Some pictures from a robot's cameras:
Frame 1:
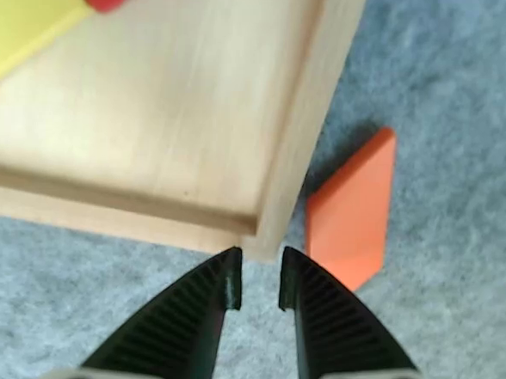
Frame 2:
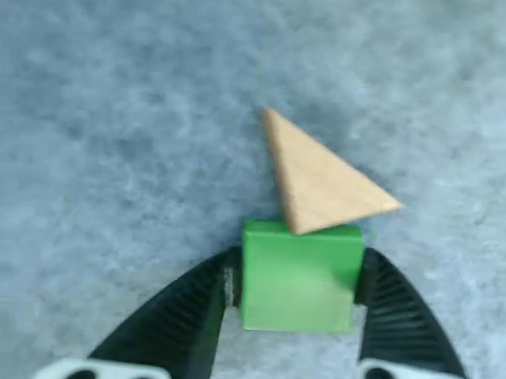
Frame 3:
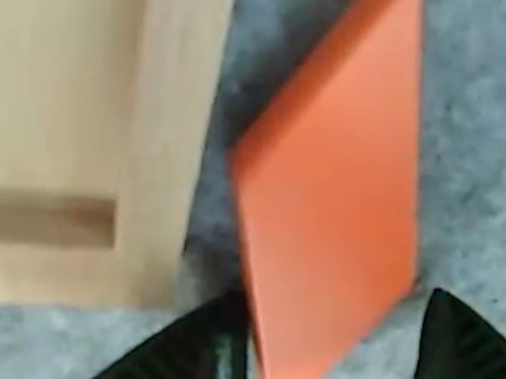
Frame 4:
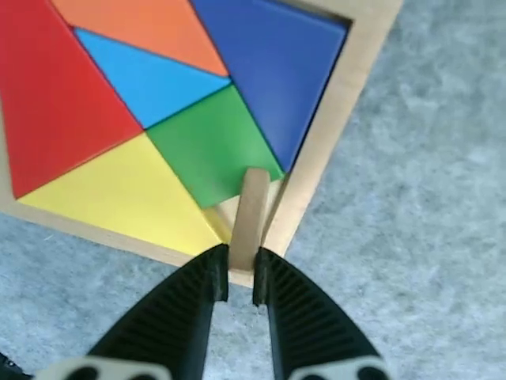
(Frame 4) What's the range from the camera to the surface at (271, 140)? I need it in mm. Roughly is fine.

118 millimeters

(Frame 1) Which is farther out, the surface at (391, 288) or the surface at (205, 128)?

the surface at (391, 288)

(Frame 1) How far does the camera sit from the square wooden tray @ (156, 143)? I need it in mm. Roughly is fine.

115 millimeters

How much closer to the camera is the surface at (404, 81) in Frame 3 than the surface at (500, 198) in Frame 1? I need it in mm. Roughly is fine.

39 millimeters

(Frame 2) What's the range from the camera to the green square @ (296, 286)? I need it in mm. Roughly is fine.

105 millimeters

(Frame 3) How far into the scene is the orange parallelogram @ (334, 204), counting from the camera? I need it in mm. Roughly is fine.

101 millimeters

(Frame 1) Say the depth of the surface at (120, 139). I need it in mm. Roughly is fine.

114 millimeters

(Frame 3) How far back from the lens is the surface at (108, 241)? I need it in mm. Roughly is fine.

99 millimeters

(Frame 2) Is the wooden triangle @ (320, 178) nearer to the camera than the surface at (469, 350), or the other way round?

the wooden triangle @ (320, 178)

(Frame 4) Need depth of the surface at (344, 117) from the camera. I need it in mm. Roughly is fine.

112 millimeters

